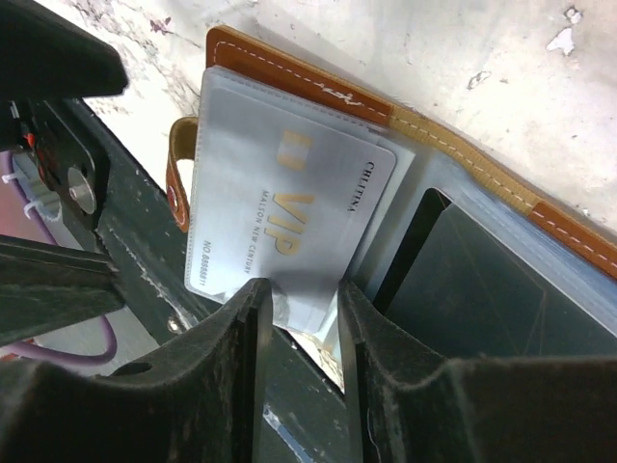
Q: Which is safer from a crop that removes the top part of the photo, the wallet at x=479, y=251 or the pale credit card at x=291, y=177?
A: the wallet
Q: Suppose a tracker confused the two and placed the wallet at x=479, y=251 at the pale credit card at x=291, y=177's location. In the image, is its error toward the left or right?
A: left
Q: In the camera image, which one lacks the other on its right side: the pale credit card at x=291, y=177 or the wallet at x=479, y=251?
A: the wallet
